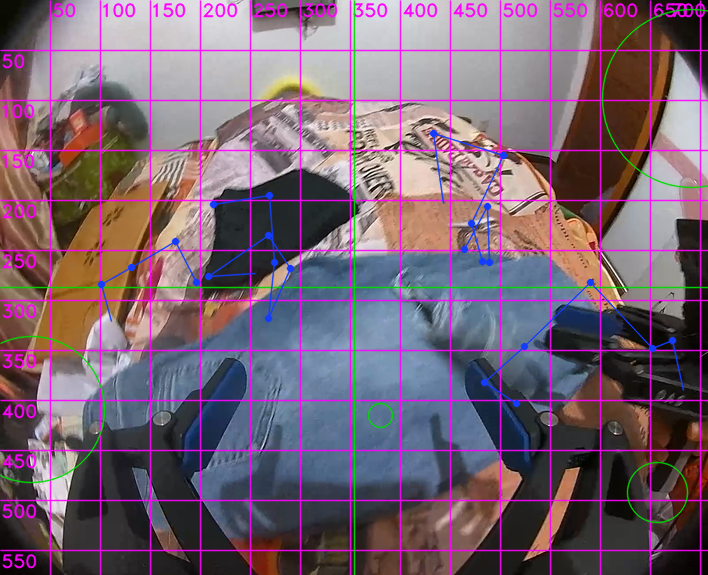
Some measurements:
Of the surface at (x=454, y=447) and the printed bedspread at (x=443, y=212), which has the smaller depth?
It's the surface at (x=454, y=447).

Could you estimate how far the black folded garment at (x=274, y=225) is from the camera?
The camera is 41.6 centimeters from the black folded garment at (x=274, y=225).

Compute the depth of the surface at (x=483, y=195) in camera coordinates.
The surface at (x=483, y=195) sits about 45.0 centimeters away.

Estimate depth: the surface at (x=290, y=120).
Roughly 57.7 centimeters.

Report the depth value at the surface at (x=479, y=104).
That's 138.4 centimeters.

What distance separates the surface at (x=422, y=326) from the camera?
The depth is 22.2 centimeters.

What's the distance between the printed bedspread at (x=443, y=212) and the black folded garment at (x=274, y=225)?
Best guess: 26.4 centimeters.

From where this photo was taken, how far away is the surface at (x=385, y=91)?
Its depth is about 126.5 centimeters.

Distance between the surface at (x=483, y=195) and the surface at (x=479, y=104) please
Looks like 152.7 centimeters.

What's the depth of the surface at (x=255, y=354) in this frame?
It's about 24.0 centimeters away.

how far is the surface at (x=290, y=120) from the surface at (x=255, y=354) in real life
Roughly 58.7 centimeters.

